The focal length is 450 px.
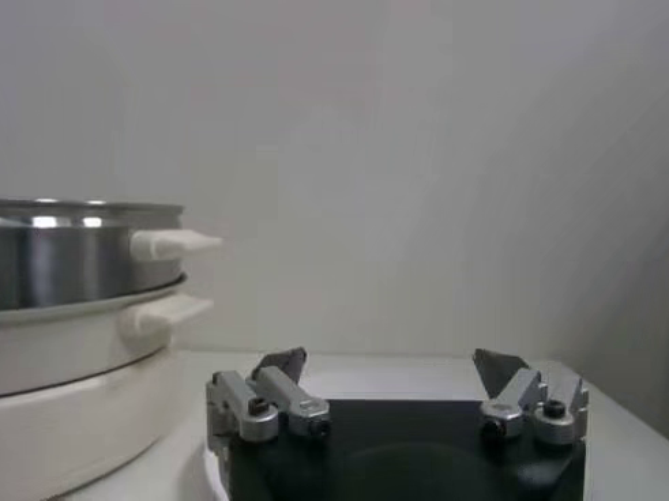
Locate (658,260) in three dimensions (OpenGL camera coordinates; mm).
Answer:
(514, -16, -662)

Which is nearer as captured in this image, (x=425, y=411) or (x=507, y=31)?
(x=425, y=411)

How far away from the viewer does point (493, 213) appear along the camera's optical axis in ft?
2.206

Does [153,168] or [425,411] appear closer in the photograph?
[425,411]

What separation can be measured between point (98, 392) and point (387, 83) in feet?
1.778

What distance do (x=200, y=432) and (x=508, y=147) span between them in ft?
1.842

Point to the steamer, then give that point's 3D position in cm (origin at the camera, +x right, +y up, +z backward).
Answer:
(38, 259), at (-20.0, -0.6, -31.8)

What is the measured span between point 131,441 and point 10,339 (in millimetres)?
128

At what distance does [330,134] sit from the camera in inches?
26.78

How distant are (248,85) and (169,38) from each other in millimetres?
136

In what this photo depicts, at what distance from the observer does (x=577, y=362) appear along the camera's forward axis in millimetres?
686

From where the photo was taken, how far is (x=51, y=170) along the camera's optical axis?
0.723 metres

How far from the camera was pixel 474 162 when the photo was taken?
26.25 inches

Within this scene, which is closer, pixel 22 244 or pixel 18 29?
pixel 22 244

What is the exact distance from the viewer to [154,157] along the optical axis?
2.319ft

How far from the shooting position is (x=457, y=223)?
0.678 m

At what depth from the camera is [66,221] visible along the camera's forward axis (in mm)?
329

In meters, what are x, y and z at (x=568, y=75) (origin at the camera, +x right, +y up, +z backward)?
(0.353, 0.263, -0.642)
